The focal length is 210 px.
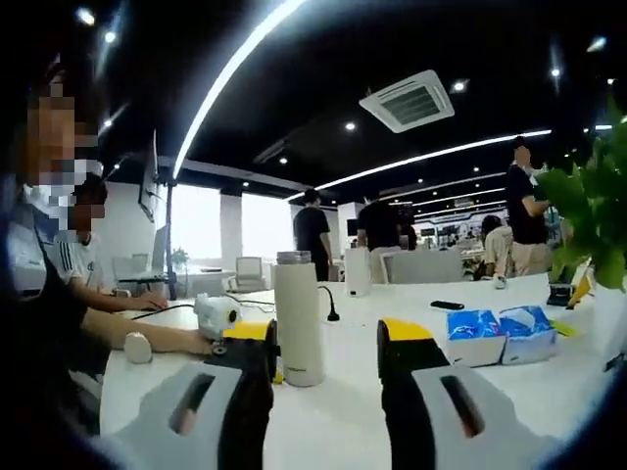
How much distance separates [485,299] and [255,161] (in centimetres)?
419.7

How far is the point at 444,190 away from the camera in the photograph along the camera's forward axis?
5.282 m

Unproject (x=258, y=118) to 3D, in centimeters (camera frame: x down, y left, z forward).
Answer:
(-157.6, 97.2, 261.5)

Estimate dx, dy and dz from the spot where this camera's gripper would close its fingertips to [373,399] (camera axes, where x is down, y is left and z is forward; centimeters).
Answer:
(17.7, -5.4, 7.1)

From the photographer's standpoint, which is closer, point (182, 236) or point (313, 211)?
point (313, 211)

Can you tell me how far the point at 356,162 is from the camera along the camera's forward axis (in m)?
4.205

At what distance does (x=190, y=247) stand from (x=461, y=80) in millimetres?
5552

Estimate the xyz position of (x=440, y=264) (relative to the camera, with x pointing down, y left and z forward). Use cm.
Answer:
(21.9, -66.4, 104.5)

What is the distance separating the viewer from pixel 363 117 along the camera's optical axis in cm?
273.5

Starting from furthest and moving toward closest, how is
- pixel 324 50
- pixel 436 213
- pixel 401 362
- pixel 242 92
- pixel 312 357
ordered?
pixel 436 213
pixel 242 92
pixel 324 50
pixel 312 357
pixel 401 362

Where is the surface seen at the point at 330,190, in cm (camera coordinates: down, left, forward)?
(-98.7, -15.7, 554.3)

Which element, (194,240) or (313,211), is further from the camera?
(194,240)

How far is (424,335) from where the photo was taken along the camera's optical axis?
80 millimetres

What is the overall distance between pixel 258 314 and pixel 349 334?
0.330 meters

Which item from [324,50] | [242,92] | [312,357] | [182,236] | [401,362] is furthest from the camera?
[182,236]

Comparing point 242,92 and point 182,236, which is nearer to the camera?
point 242,92

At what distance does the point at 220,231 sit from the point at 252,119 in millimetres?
2790

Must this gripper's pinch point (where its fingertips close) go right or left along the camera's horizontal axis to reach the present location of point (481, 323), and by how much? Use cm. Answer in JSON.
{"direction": "right", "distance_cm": 25.3}

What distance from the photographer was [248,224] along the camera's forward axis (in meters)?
4.926

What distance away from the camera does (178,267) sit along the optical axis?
2.654 meters

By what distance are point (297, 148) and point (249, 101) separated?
1455 millimetres

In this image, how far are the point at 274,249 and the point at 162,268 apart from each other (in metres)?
4.595

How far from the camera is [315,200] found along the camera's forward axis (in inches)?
96.87

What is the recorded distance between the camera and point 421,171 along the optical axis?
181.77 inches

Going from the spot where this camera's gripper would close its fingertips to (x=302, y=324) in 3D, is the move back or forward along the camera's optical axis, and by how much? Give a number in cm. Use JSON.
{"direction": "forward", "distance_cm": 12.3}

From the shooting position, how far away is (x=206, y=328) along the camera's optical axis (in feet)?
0.923

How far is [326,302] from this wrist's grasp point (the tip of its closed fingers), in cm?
68.5
